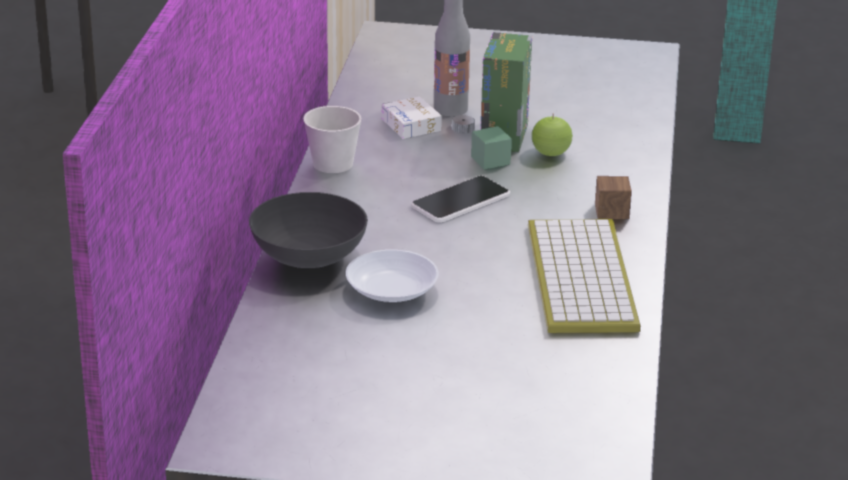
depth at the bowl @ 308,228 ... 2.79m
depth of point 42,5 ... 4.68m
camera-to-cup @ 332,137 distance ... 2.92m
camera range to the block @ 613,197 ... 2.83m
distance from camera to the keyboard @ 582,277 ... 2.67m
